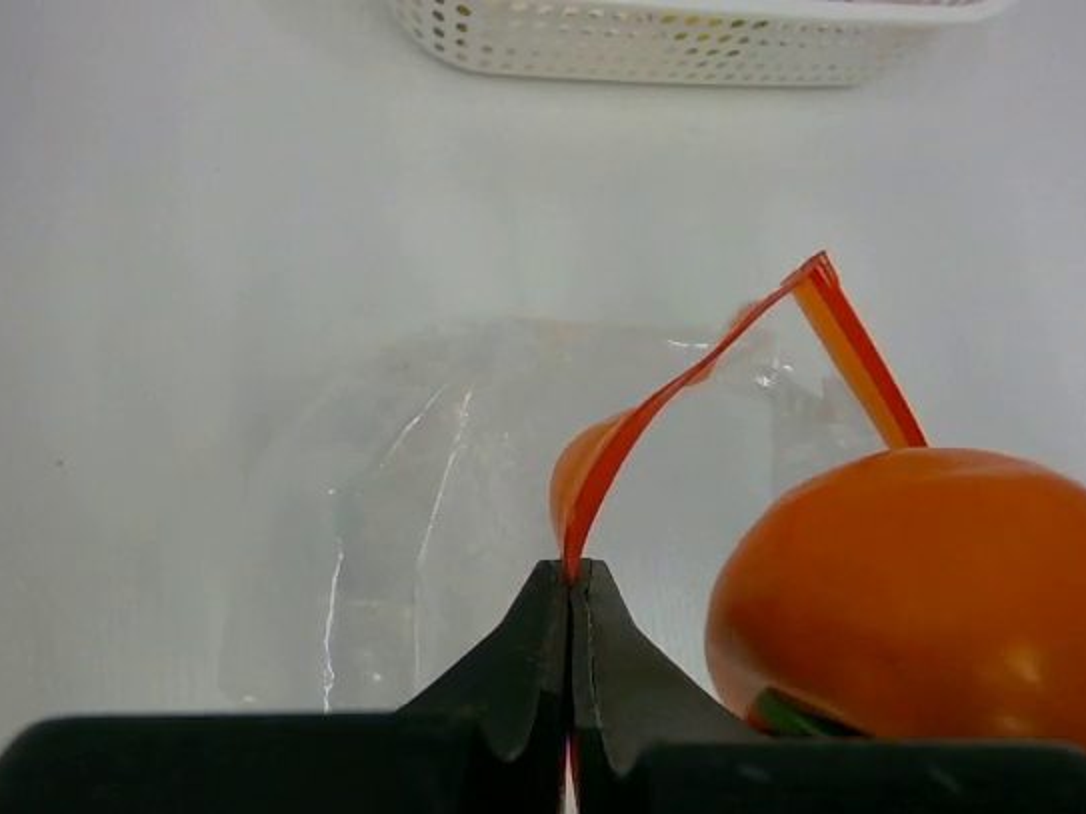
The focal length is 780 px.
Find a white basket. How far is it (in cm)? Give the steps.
Location: (709, 41)
Endpoints: (419, 43), (923, 43)
Span in pixels = 923 − 419 = 504 px
Real span ≈ 26.0 cm
Distance from the camera = focal length × real span / span in pixels = 780 × 26.0 / 504 = 40.2 cm
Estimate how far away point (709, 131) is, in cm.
42.3
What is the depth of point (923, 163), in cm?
46.0
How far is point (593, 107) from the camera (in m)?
0.406
